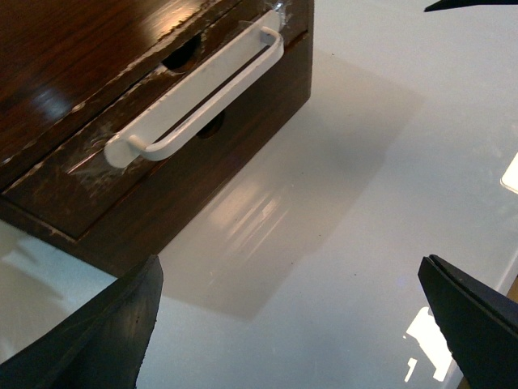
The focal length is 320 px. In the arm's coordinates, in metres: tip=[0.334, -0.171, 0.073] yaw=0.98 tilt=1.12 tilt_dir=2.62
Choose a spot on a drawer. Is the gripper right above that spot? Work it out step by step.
Drawer: pixel (72, 173)
Spot straight below the gripper: (298, 366)
Offset right in the image: about -0.151 m
Offset up in the image: about 0.101 m
Image right, in the arm's axes = (cos(yaw), sin(yaw)) = (cos(0.98), sin(0.98)) = (0.557, 0.830)
Image up, in the arm's axes = (-sin(yaw), cos(yaw)) = (-0.830, 0.557)
Move = offset right * image right + offset up * image up = -0.151 * (0.557, 0.830) + 0.101 * (-0.830, 0.557) = (-0.168, -0.069) m
Target = tip + move = (0.334, -0.171) + (-0.168, -0.069) = (0.166, -0.240) m
Length of the move = sqrt((-0.168)^2 + (-0.069)^2) = 0.182 m
Lined up (within 0.02 m)? 0.182 >= 0.02, so no
